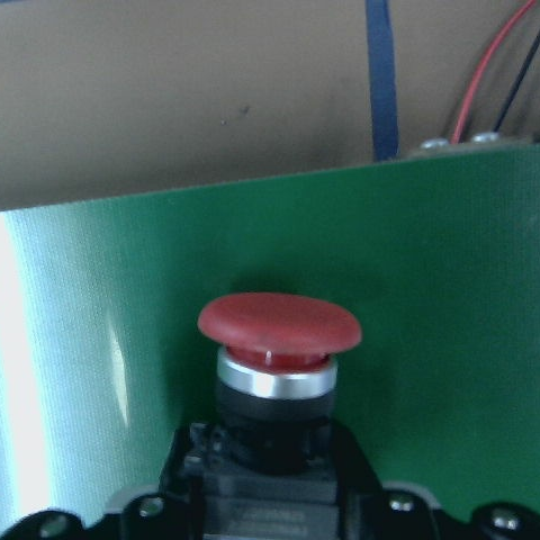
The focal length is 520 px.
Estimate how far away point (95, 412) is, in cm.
15.5
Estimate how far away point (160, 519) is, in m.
0.108
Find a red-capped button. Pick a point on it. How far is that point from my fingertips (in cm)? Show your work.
Where the fingertips would meet: at (261, 458), depth ≈ 16.0 cm
Red-capped button: at (271, 331), depth ≈ 13.1 cm
Forward = object depth - fingertip depth = 13.1 - 16.0 = -2.9 cm
Right of the fingertips ≈ 0.0 cm
Down from the fingertips ≈ -4.2 cm
Total distance = √(forward² + right² + down²) = √((-2.9)² + 0.0² + (-4.2)²) = 5.1 cm
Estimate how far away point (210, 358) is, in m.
0.152
